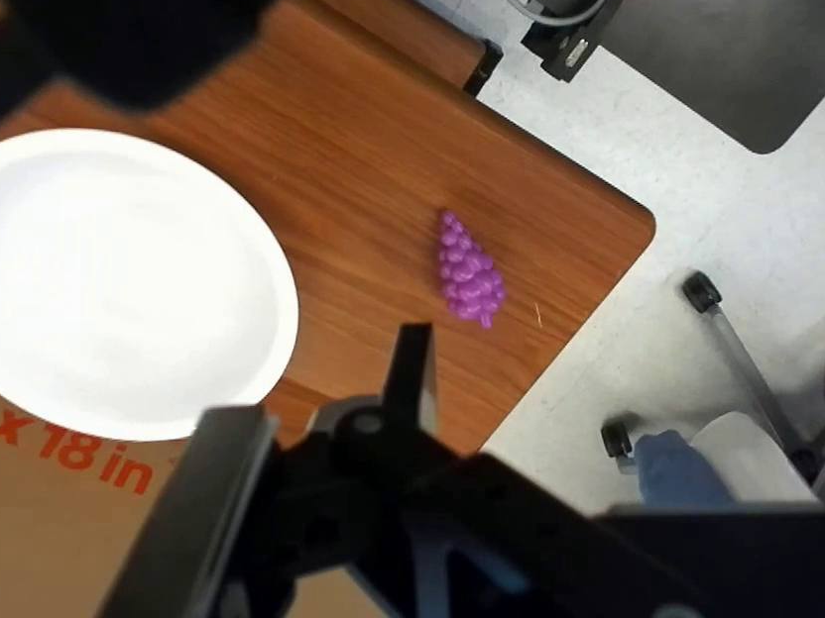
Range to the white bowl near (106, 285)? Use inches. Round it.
19 inches

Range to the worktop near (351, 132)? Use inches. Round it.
18 inches

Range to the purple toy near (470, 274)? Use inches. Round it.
19 inches

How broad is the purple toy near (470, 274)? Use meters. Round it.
0.04 meters

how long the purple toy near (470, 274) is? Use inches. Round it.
3 inches

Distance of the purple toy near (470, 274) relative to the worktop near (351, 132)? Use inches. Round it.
5 inches

